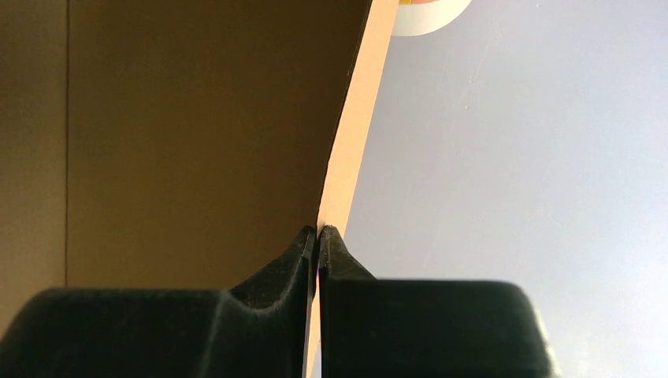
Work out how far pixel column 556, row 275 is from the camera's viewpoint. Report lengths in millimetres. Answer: 615 millimetres.
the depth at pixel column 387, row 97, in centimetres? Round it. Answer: 57 centimetres.
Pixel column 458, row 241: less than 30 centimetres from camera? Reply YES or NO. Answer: NO.
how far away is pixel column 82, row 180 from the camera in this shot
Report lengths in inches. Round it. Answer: 9 inches.
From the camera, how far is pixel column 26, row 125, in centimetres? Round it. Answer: 20 centimetres.
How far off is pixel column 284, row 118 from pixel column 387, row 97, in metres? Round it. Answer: 0.42 metres.
